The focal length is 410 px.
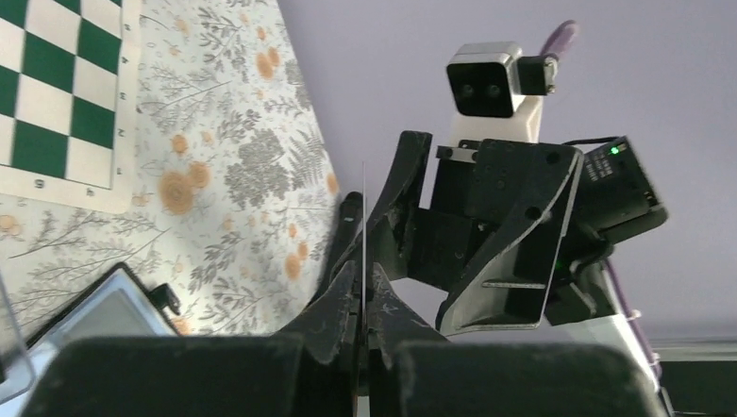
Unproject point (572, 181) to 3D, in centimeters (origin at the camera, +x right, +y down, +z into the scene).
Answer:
(11.0, -1.4, 21.8)

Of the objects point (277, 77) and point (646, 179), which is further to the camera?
point (277, 77)

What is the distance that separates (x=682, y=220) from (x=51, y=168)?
86.5 centimetres

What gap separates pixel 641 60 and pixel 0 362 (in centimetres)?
78.1

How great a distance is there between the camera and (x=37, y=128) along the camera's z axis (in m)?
0.307

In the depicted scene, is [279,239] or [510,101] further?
[279,239]

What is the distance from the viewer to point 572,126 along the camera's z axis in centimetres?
66.4

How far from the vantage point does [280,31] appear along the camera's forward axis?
679 millimetres

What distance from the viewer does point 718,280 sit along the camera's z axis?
0.707 metres

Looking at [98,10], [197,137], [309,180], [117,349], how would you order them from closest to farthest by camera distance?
[117,349] < [98,10] < [197,137] < [309,180]

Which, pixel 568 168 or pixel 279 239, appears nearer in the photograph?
pixel 568 168

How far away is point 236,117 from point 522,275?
0.431 m

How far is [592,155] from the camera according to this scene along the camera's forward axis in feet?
0.949

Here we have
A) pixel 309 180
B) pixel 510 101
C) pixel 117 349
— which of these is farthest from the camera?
pixel 309 180

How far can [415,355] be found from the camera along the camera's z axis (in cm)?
3.3

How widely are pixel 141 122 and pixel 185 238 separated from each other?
0.402 ft

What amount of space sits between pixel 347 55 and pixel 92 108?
0.454 meters

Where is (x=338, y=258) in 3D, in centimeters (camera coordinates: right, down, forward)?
(-5.1, 8.4, 68.8)

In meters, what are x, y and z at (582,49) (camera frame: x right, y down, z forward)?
(0.324, -0.240, 0.615)

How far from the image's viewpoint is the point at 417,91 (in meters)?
0.709

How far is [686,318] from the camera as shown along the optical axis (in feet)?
2.466

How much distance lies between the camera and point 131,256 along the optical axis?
1.186ft

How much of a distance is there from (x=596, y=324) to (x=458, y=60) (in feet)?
0.872
